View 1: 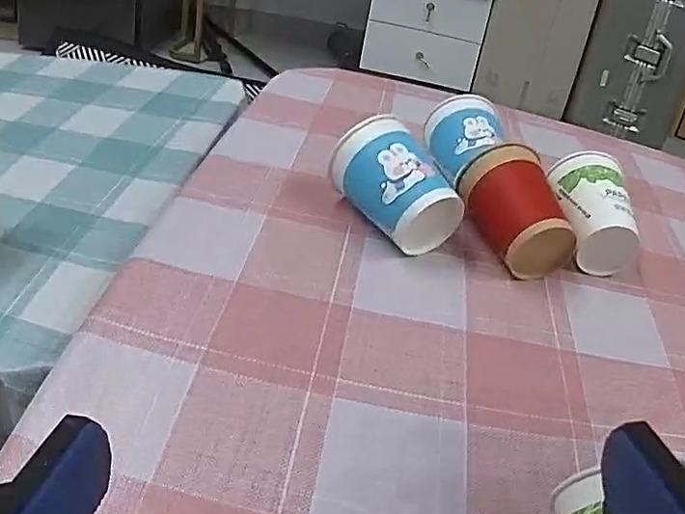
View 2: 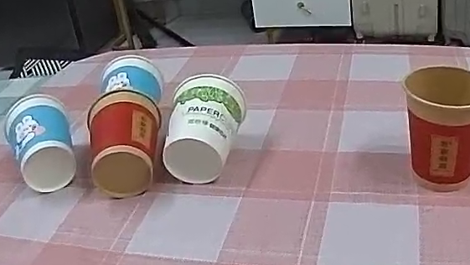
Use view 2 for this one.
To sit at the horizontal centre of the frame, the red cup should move right.
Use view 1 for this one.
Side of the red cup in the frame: right.
